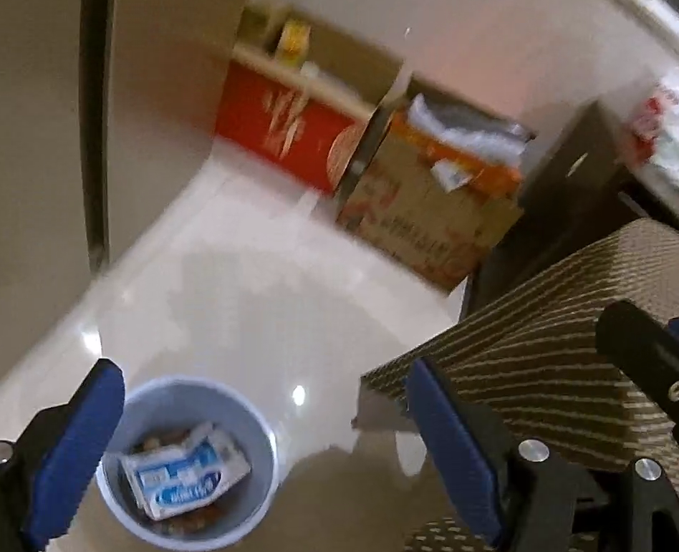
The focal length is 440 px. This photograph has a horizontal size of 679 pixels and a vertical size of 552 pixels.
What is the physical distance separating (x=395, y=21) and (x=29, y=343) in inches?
47.82

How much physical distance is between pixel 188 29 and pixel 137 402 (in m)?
0.630

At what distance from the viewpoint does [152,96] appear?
67.9 cm

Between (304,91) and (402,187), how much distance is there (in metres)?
0.348

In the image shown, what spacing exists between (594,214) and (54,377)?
115.2 centimetres

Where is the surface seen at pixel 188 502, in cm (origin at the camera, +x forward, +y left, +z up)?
(59.1, 21.9, -35.6)

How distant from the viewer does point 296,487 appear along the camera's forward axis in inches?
31.64

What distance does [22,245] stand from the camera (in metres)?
0.541

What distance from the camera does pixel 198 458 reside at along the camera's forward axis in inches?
25.33

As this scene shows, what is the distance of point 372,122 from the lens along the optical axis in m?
1.101

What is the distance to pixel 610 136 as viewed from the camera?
2.741ft

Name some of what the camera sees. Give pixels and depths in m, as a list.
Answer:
- blue-and-white carton (185, 473): 0.623 m
- tiled floor (249, 306): 1.000 m
- pale blue waste bin (255, 521): 0.498 m

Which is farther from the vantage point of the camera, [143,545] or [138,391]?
[143,545]

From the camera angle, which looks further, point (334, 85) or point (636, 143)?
point (334, 85)

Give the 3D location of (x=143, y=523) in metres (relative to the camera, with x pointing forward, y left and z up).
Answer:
(0.553, 0.281, -0.388)

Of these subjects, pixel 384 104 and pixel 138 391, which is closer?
pixel 138 391

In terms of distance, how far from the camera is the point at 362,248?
124.6cm

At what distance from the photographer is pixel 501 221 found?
1060mm
